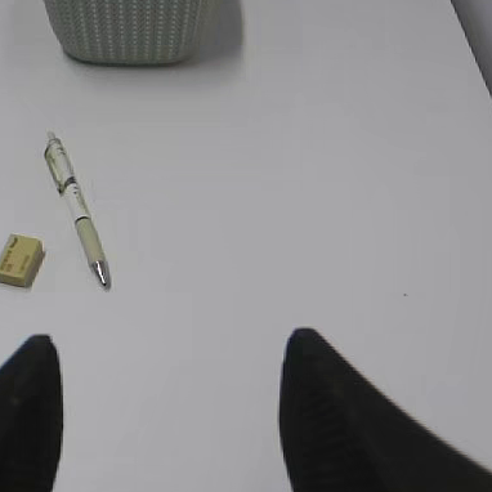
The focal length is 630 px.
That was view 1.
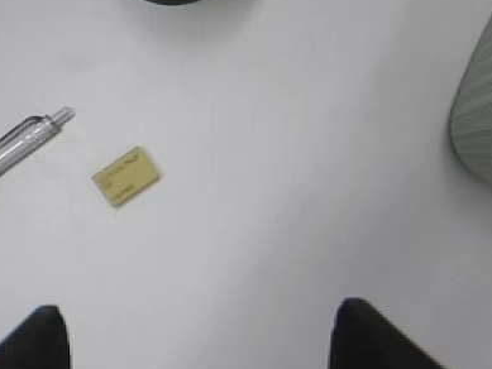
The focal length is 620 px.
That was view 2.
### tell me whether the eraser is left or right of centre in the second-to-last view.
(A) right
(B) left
B

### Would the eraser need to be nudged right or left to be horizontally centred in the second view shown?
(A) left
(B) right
B

